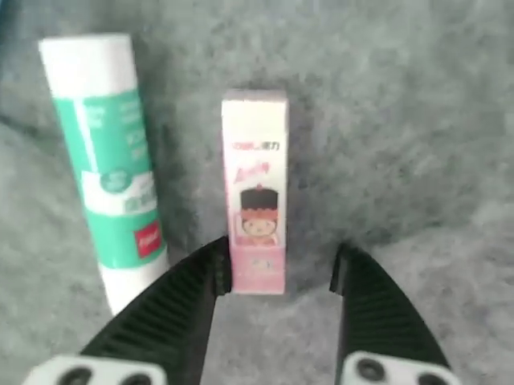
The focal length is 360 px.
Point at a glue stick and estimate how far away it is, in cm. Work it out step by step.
Pixel: (105, 168)
Edges: (75, 177), (148, 157)
Apparent size = √((148 − 75)² + (177 − 157)²) = 76 px
True size ≈ 2.0 cm
Distance from the camera = focal length × true size ÷ apparent size = 360 × 2.0 ÷ 76 = 9.5 cm
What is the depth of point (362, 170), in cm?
11.0
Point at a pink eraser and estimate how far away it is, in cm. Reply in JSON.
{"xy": [254, 201], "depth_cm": 10.0}
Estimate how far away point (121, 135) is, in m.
0.094
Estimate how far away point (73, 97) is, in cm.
8.8
